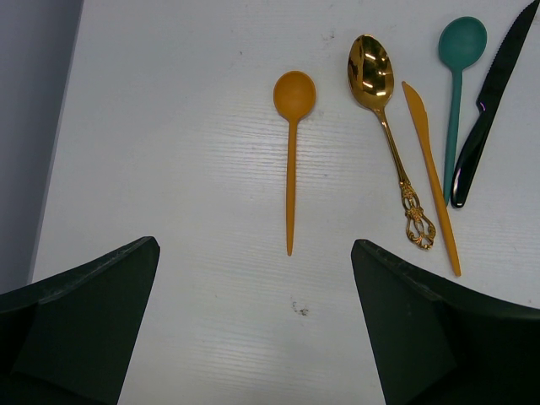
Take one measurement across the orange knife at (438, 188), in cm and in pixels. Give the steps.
Physical span: about 18.1 cm
Opposite edges: (411, 87), (461, 274)
Apparent span = sqrt((461 - 411)^2 + (274 - 87)^2) = 194 px
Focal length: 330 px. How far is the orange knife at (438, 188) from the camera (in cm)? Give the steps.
Depth = focal length * physical span / apparent span = 330 * 18.1 / 194 = 30.8 cm
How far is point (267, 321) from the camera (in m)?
0.307
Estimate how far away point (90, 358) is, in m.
0.095
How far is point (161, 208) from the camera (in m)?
0.334
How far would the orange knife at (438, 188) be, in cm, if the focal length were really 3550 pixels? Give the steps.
Depth = focal length * physical span / apparent span = 3550 * 18.1 / 194 = 331.2 cm
